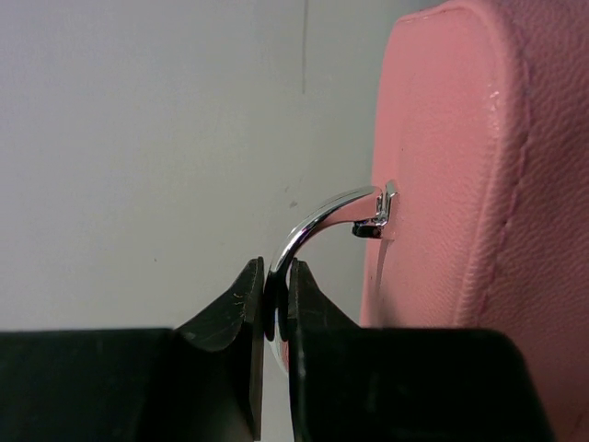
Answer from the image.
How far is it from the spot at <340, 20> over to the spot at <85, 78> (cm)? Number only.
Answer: 26.0
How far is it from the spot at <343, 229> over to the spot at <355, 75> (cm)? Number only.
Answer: 18.6
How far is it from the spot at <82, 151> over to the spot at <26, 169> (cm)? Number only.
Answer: 5.9
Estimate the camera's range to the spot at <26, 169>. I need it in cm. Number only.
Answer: 36.6
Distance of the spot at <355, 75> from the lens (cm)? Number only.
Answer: 39.4
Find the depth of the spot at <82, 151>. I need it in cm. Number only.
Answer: 37.1
